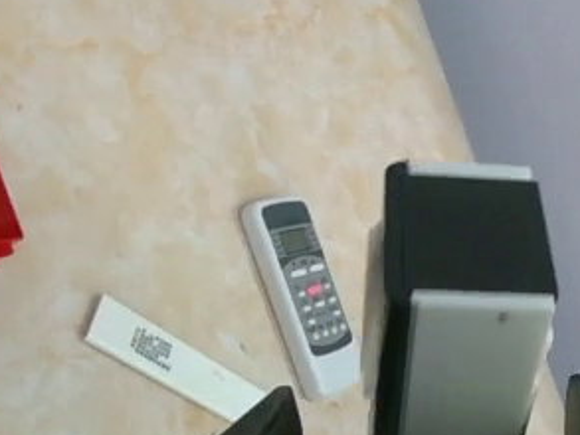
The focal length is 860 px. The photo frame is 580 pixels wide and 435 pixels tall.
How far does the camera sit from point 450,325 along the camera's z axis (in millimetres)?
109

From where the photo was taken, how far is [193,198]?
54.4 cm

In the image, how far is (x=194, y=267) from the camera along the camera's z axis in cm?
52.5

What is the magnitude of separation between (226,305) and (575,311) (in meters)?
0.45

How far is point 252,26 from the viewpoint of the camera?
648 mm

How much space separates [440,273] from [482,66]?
0.81 m

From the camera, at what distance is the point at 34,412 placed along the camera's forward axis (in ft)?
1.39

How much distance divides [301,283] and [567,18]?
0.43 m

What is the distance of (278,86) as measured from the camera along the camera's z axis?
643 millimetres

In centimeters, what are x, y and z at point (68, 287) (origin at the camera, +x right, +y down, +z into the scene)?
(-11.0, 3.7, 46.2)

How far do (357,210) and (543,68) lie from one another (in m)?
0.30

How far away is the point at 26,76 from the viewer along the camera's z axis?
492 mm

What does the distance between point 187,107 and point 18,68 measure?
11.0 cm

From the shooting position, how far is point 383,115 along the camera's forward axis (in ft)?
2.41

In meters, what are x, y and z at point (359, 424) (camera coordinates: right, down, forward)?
(0.048, 0.141, 0.577)

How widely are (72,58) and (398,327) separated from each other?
442 millimetres

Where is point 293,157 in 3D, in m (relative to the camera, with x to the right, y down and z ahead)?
(0.006, -0.042, 0.627)

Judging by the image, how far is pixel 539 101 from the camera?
0.84m
